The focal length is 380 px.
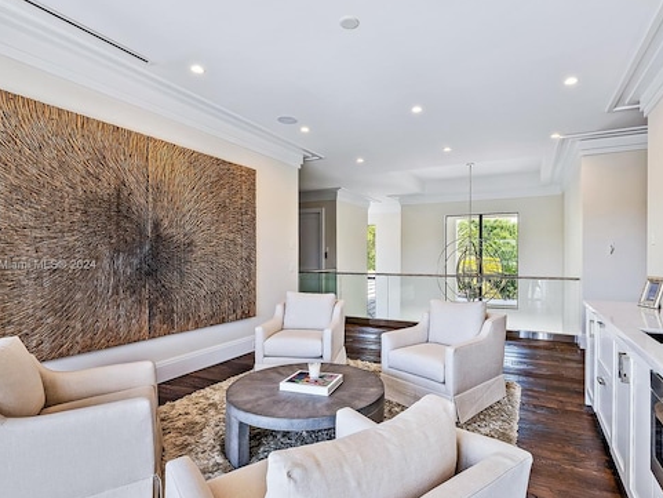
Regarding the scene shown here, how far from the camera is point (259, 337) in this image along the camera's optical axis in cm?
358

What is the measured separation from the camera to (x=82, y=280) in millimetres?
3136

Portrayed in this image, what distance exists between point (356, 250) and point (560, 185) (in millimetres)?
4424

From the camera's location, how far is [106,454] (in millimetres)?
1714

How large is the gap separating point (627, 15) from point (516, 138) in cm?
248

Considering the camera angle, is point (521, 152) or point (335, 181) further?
point (335, 181)

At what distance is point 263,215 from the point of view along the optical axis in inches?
201

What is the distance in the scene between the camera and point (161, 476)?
6.86 feet

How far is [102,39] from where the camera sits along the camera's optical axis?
292 cm

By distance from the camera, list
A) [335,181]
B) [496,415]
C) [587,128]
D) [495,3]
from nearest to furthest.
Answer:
[495,3], [496,415], [587,128], [335,181]

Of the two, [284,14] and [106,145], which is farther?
[106,145]

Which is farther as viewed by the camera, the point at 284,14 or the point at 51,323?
the point at 51,323

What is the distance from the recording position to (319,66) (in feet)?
10.3

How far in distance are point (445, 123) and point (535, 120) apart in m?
0.97

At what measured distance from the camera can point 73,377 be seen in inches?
86.9

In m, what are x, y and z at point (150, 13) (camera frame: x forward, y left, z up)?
(2.57, 1.12, 1.47)

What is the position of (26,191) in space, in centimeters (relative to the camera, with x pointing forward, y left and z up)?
(283, 208, 39)

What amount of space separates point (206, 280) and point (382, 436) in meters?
3.58

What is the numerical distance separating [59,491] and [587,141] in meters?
5.68

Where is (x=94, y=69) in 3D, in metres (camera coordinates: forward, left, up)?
(3.25, 1.85, 1.40)

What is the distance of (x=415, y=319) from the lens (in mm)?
6716

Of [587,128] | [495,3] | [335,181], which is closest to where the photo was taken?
[495,3]

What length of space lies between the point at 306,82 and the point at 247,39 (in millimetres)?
723
